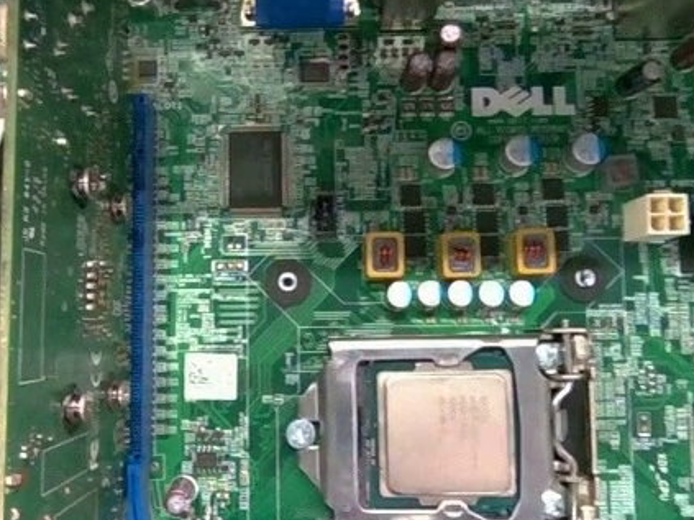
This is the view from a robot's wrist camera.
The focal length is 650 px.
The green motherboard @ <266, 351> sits sixteen centimetres from the camera.
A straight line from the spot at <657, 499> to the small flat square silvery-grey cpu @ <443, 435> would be six centimetres long.
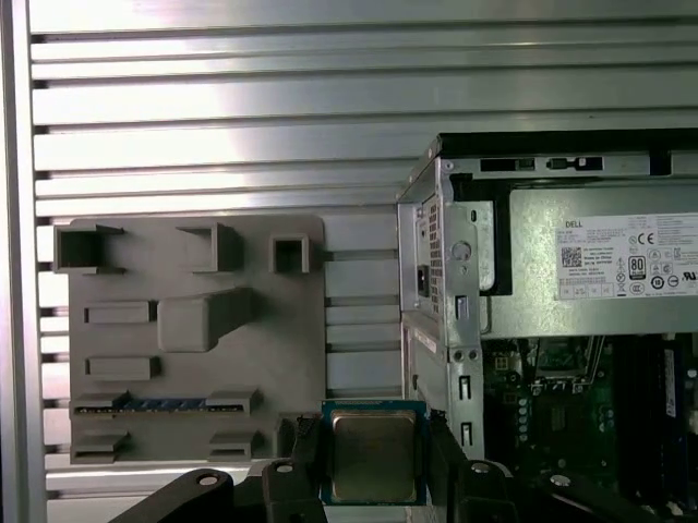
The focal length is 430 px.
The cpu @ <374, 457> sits fifteen centimetres from the camera.
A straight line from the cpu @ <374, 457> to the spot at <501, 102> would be thirty-three centimetres long.
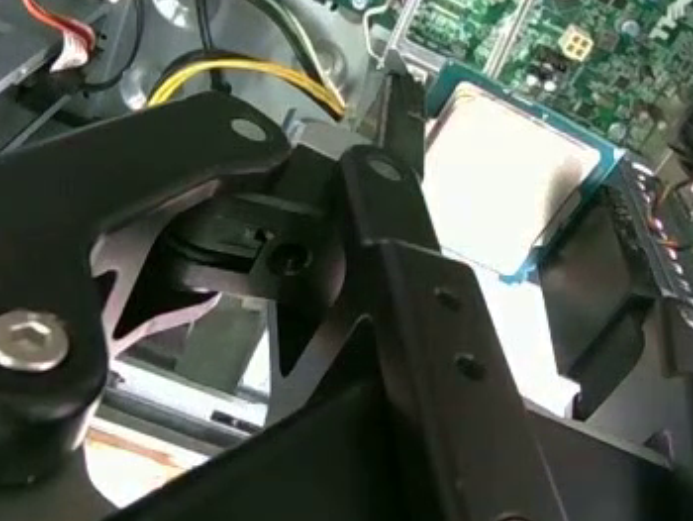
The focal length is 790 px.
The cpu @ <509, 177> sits fourteen centimetres from the camera.
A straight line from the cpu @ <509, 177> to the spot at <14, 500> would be ten centimetres long.
